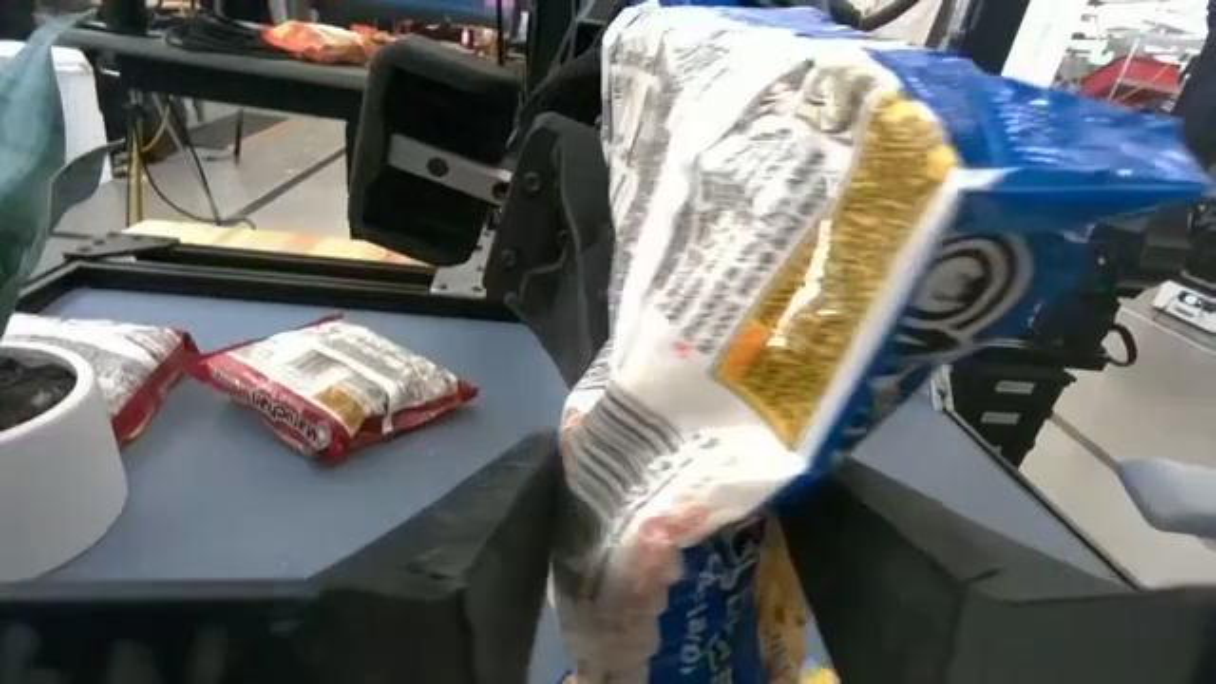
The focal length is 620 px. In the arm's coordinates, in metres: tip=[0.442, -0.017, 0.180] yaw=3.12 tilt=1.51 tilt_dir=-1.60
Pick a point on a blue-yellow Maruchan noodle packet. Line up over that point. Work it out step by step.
Blue-yellow Maruchan noodle packet: at (863, 189)
Going straight down, the gripper lands: below the image
Offset right in the image ≈ 0.010 m
Offset up in the image ≈ -0.023 m (as if seen from straight overhead; perspective puts the point's pixel above the landing spot)
Image right, in the arm's axes = (cos(yaw), sin(yaw)) = (cos(3.12), sin(3.12)) = (-1.000, 0.022)
Image up, in the arm's axes = (-sin(yaw), cos(yaw)) = (-0.022, -1.000)
Move = offset right × image right + offset up × image up = 0.010 × (-1.000, 0.022) + (-0.023) × (-0.022, -1.000) = (-0.009, 0.023) m
New position = tip + move = (0.442, -0.017) + (-0.009, 0.023) = (0.433, 0.006) m
Length of the move = √((-0.009)² + 0.023²) = 0.025 m
Lined up before the move (within 0.02 m)? 0.025 ≥ 0.02, so no
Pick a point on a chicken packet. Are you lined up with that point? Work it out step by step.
Chicken packet: at (344, 390)
Going straight down, the gripper lands: below the image
Offset right in the image ≈ -0.155 m
Offset up in the image ≈ 0.235 m
Image right, in the arm's axes = (cos(yaw), sin(yaw)) = (cos(3.12), sin(3.12)) = (-1.000, 0.022)
Image up, in the arm's axes = (-sin(yaw), cos(yaw)) = (-0.022, -1.000)
Move = offset right × image right + offset up × image up = -0.155 × (-1.000, 0.022) + 0.235 × (-0.022, -1.000) = (0.150, -0.238) m
New position = tip + move = (0.442, -0.017) + (0.150, -0.238) = (0.592, -0.255) m
Length of the move = √(0.150² + (-0.238)²) = 0.281 m
Lined up (within 0.02 m)? 0.281 ≥ 0.02, so no
